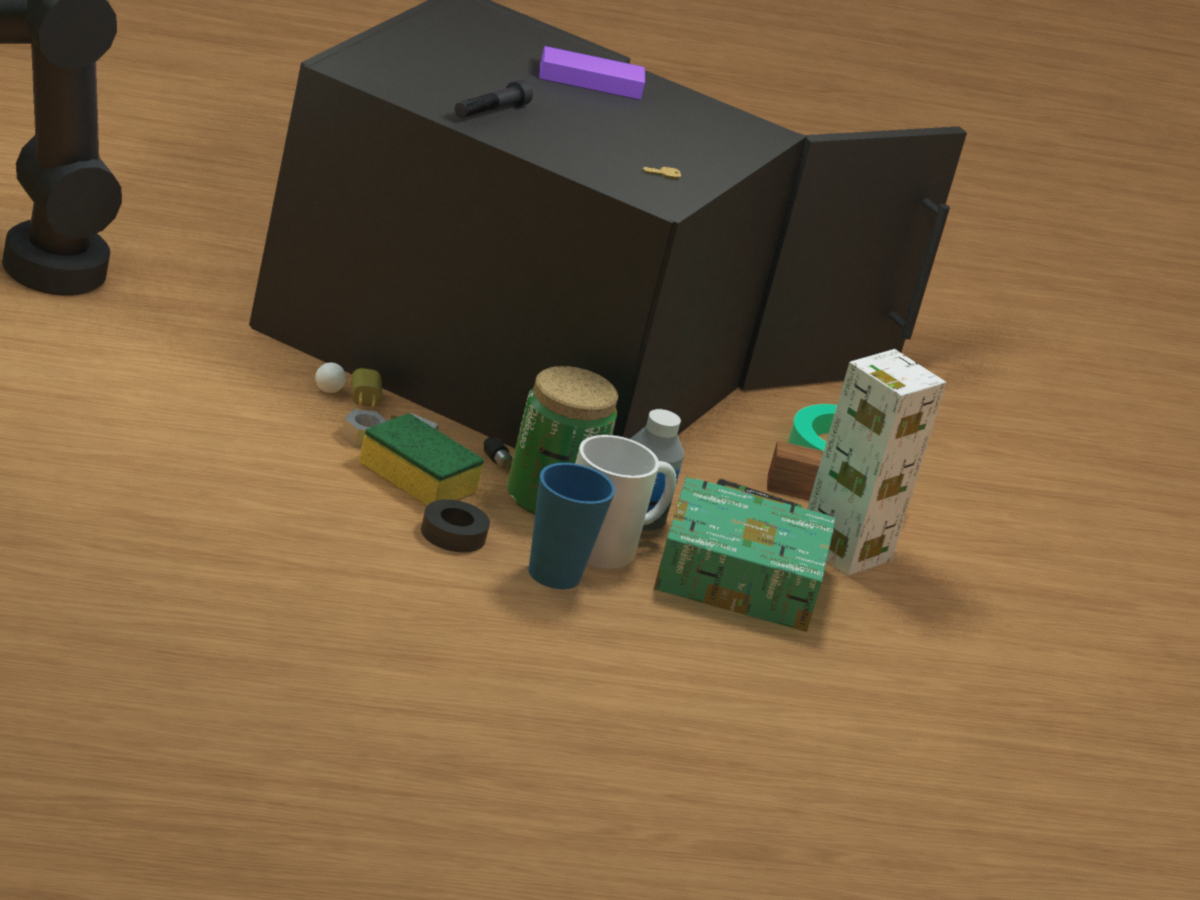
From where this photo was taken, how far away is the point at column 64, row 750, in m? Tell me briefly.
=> I'd estimate 2.86 meters.
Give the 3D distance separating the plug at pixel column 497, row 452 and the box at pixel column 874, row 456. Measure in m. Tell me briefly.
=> It's about 0.36 meters.
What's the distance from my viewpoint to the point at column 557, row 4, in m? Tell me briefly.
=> I'd estimate 4.47 meters.
